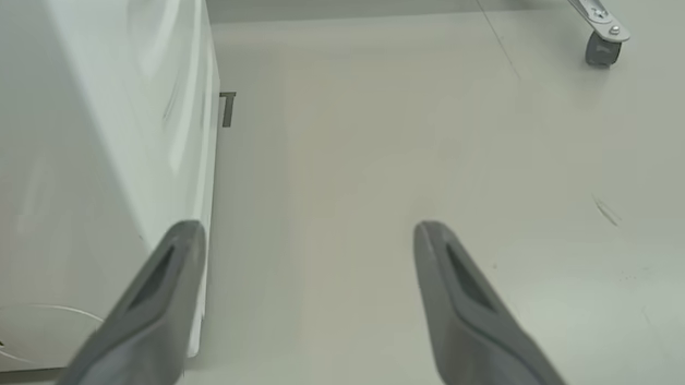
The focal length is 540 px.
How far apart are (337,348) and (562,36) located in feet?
2.15

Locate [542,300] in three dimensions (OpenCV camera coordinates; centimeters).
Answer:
(19.4, 10.5, 54.7)

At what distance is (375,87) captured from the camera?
30.81 inches

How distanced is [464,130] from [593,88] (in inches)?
8.52

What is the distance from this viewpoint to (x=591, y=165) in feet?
2.25

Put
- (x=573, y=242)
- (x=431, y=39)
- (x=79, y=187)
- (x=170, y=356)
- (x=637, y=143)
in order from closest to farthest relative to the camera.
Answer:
(x=170, y=356)
(x=79, y=187)
(x=573, y=242)
(x=637, y=143)
(x=431, y=39)

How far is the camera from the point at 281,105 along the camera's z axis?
0.75 meters

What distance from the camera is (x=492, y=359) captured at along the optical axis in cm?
7.8

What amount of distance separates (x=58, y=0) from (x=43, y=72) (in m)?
0.04

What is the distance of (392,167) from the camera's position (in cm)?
67.2

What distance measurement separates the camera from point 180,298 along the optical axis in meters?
0.09

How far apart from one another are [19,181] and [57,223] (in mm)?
38

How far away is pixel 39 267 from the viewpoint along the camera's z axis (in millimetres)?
333

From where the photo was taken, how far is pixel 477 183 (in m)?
0.66

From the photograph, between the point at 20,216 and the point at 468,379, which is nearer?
the point at 468,379

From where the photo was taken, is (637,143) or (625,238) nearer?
(625,238)

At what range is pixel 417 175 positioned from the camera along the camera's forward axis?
0.66 m

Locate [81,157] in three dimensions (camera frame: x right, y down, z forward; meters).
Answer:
(-0.137, -0.018, 0.271)

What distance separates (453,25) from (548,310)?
0.54m

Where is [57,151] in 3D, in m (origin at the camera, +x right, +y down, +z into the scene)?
(-0.148, -0.021, 0.266)

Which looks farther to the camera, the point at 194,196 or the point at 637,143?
the point at 637,143

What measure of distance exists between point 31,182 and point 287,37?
649mm

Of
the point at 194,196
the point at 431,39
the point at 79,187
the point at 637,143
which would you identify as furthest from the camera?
the point at 431,39
